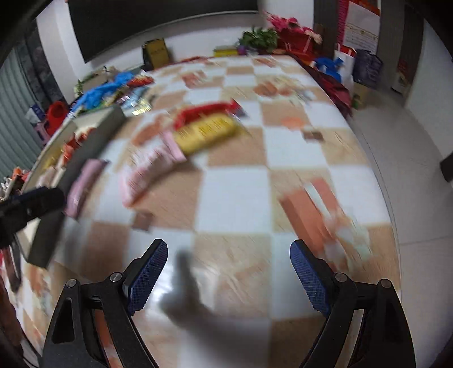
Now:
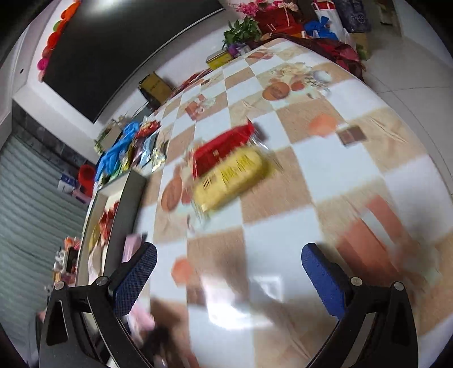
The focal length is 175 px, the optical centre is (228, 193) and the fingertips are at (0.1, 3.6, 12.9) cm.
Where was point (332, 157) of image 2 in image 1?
[292, 143]
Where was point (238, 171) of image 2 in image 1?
[216, 128]
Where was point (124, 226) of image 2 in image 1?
[88, 153]
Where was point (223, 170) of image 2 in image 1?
[200, 125]
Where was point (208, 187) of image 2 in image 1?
[184, 134]
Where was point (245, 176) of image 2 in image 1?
[220, 132]
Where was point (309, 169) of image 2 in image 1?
[271, 145]
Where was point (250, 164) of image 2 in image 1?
[227, 126]
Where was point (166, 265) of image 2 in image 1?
[120, 187]
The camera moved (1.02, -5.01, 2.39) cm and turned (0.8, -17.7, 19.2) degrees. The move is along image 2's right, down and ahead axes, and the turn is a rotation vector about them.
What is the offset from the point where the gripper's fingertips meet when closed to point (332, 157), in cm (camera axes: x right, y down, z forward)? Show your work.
Match in image 1: (292, 143)
Lens distortion: large, but it has little effect on this depth
Corrected for the turn = (292, 143) rotated by (-0.8, 17.7, -19.2) degrees = (337, 107)
Shift in y = 107 - 157 = -50 px
Pixels from centre = 107 - 193 = -86 px
Depth = (focal length * move down - pixels from centre * move ahead) / shift = (175 * (-5.01) - (-86) * 2.39) / (-50) = (-876.75 - (-205.54)) / (-50) = -671.21 / (-50) = 13.4 cm
Right of the camera ≈ 9.2 cm
Down from the camera ≈ -3.2 cm
Offset = (right, down, depth) - fingertips = (9.2, -3.2, 13.4) - (0.1, 3.6, 12.9) = (9.1, -6.8, 0.5) cm
Between the fingers? no
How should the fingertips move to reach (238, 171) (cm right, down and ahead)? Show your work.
Match in image 1: (216, 128)
Lens distortion: too large to triangulate
Depth ≈ 15.6 cm
Right of the camera = (x - centre x) * depth / focal length = (238 - 228) * 15.6 / 175 = 0.9 cm
Down from the camera = (y - centre y) * depth / focal length = (171 - 193) * 15.6 / 175 = -2.0 cm
Offset = (right, down, depth) - fingertips = (0.9, -2.0, 15.6) - (0.1, 3.6, 12.9) = (0.8, -5.6, 2.7) cm
Between the fingers? no
